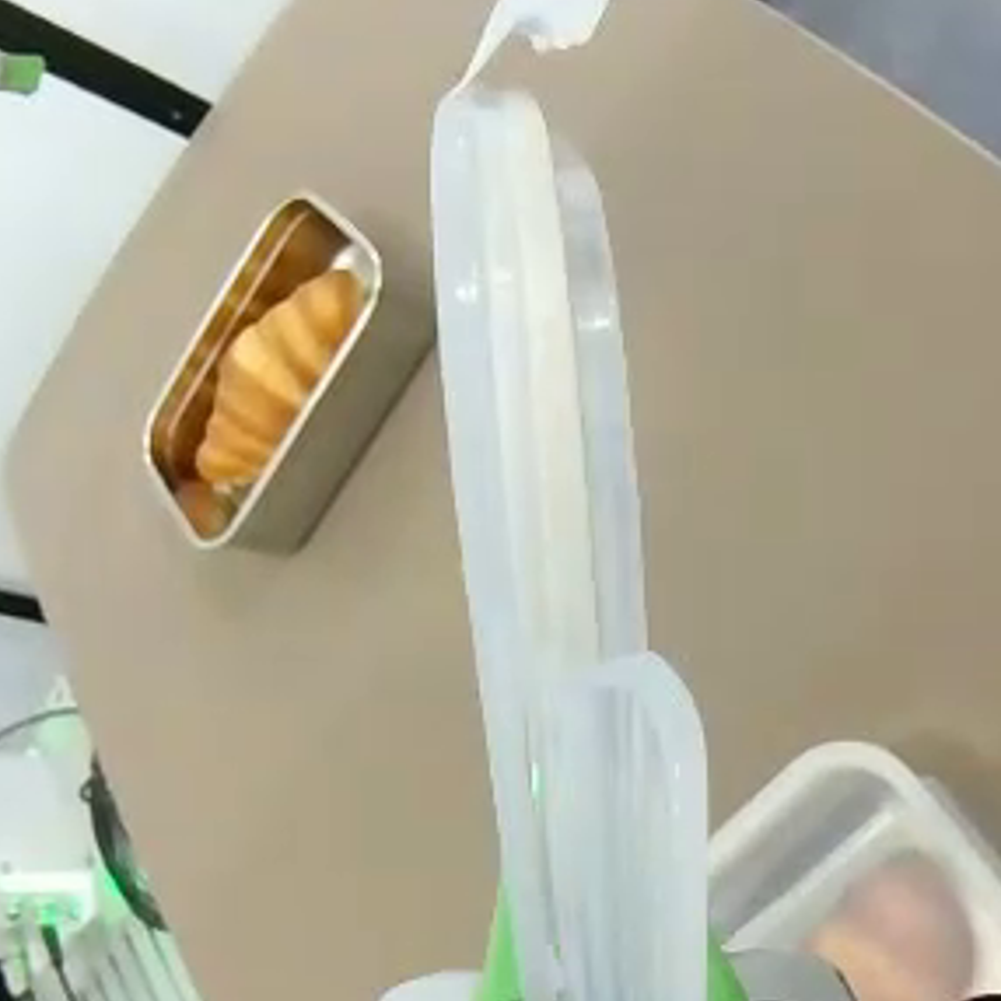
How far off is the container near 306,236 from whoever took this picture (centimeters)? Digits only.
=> 68
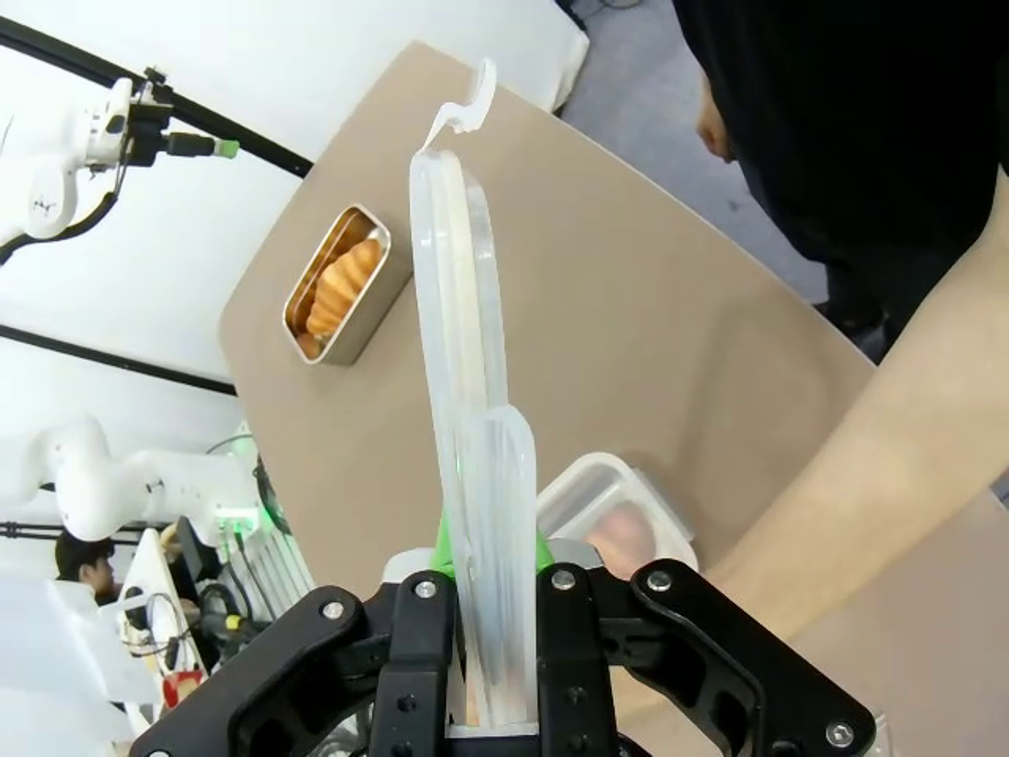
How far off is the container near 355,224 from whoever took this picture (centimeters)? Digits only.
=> 69
